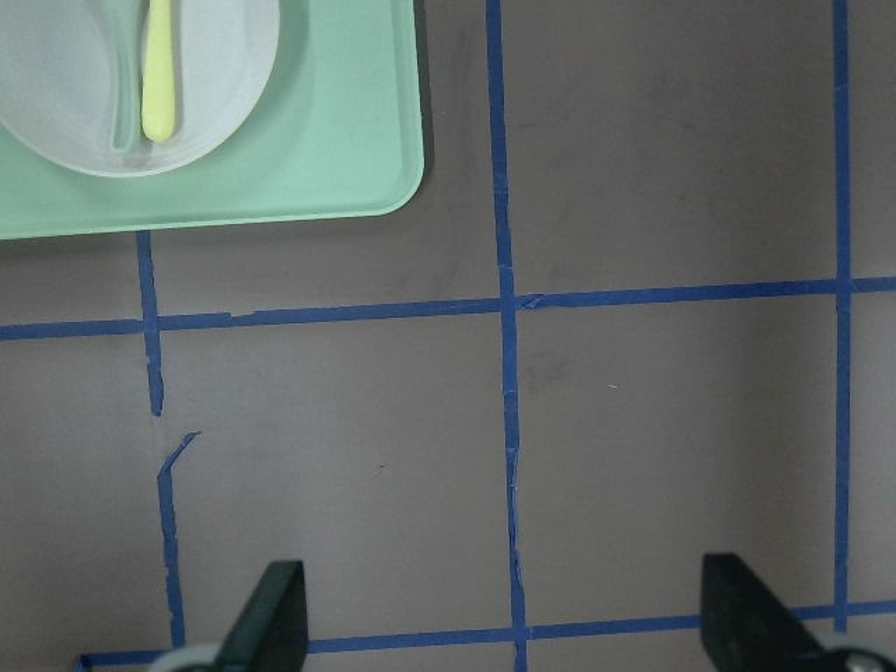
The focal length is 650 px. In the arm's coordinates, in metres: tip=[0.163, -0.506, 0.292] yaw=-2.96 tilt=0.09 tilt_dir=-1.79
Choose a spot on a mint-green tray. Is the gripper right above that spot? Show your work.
Mint-green tray: at (328, 146)
Where the gripper would land: (457, 412)
Gap right in the picture ≈ -0.082 m
Gap up in the picture ≈ 0.183 m
Picture right, in the arm's axes = (cos(yaw), sin(yaw)) = (cos(-2.96), sin(-2.96)) = (-0.984, -0.181)
Picture up, in the arm's axes = (-sin(yaw), cos(yaw)) = (0.181, -0.984)
Move = gap right × picture right + gap up × picture up = -0.082 × (-0.984, -0.181) + 0.183 × (0.181, -0.984) = (0.114, -0.165) m
Target = tip + move = (0.163, -0.506) + (0.114, -0.165) = (0.277, -0.671) m
Distance to move = √(0.114² + (-0.165)²) = 0.201 m
Lined up (within 0.02 m)? 0.201 ≥ 0.02, so no
